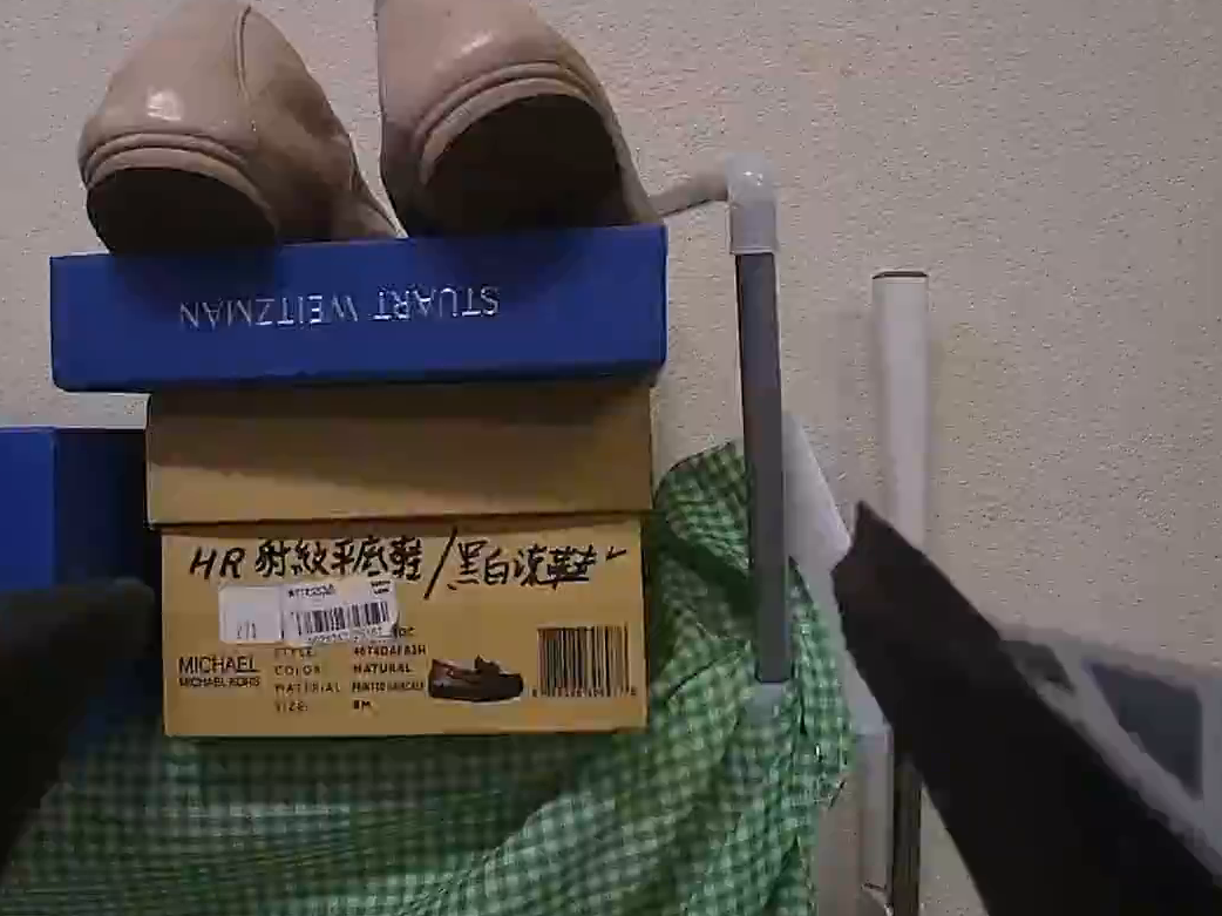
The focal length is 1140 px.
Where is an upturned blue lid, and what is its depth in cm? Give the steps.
Location: (365, 305)
Edge pixels: (50, 329), (667, 301)
Size in pixels = sqrt((667 - 50)**2 + (329 - 301)**2) = 618 px
Physical size ~ 16.7 cm
Distance = focal length * physical size / size in pixels = 1140 * 16.7 / 618 = 30.8 cm
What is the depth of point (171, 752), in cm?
34.0
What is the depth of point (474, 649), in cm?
32.3
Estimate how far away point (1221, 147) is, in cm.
67.0
